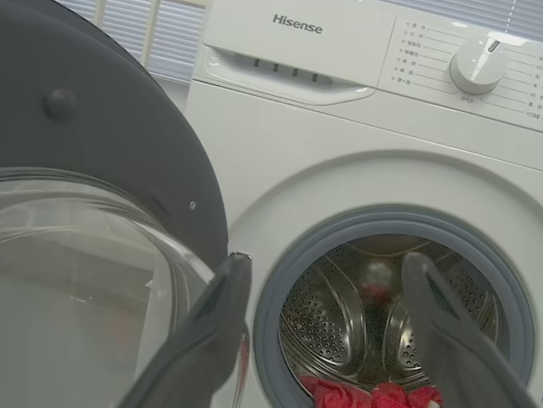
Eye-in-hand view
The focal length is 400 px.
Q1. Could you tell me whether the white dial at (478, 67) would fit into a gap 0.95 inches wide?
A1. No

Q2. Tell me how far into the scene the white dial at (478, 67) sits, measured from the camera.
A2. Depth: 40.0 centimeters.

